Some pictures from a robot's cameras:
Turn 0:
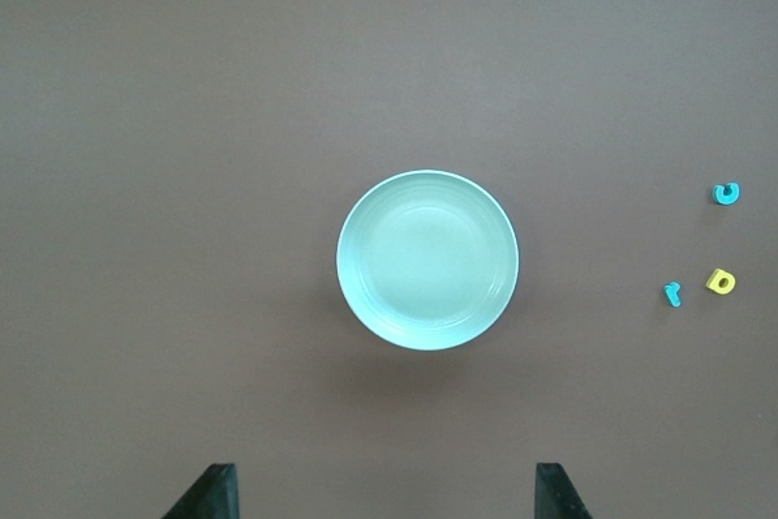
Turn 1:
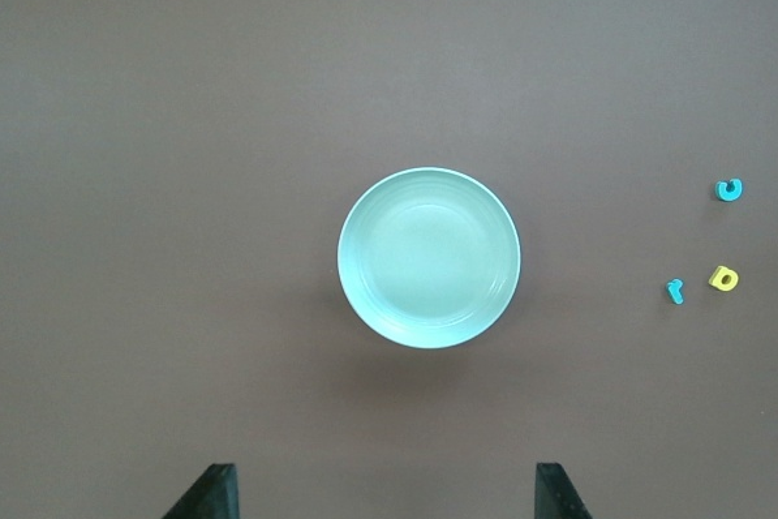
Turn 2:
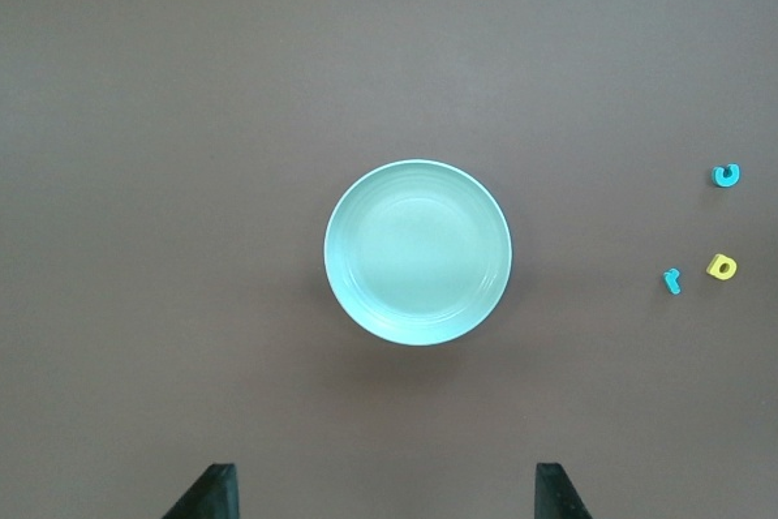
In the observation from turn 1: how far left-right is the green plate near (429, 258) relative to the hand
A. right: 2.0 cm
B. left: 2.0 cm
A. right: 2.0 cm

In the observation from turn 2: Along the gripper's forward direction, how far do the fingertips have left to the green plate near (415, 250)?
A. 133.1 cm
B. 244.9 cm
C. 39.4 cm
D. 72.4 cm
C. 39.4 cm

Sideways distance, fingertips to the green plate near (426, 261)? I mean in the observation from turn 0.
right: 1.7 cm

